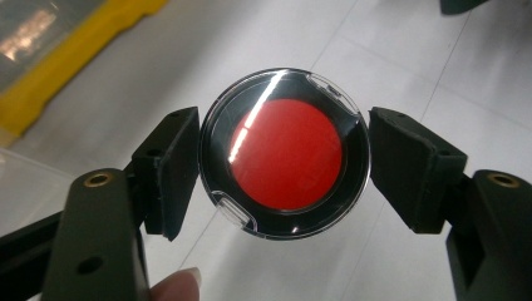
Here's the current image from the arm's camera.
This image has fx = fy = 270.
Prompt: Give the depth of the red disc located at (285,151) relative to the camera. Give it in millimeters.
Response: 90mm.

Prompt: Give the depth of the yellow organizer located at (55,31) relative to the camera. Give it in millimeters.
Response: 225mm.

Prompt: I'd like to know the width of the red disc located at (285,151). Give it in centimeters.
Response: 3.7cm.

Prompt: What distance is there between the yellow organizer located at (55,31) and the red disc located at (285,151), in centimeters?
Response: 24.7cm.

